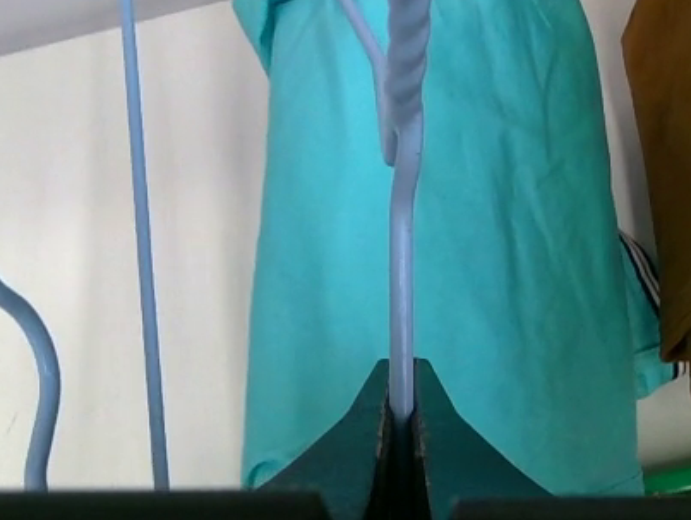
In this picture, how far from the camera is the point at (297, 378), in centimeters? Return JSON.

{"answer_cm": 22.7}

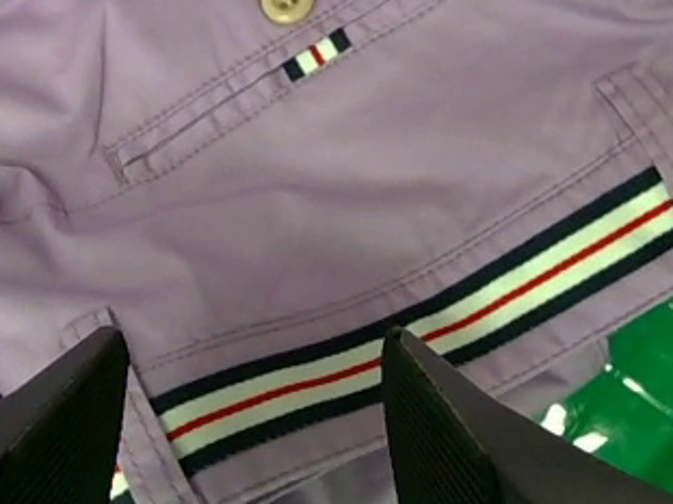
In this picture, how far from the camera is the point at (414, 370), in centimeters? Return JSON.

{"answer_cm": 12.1}

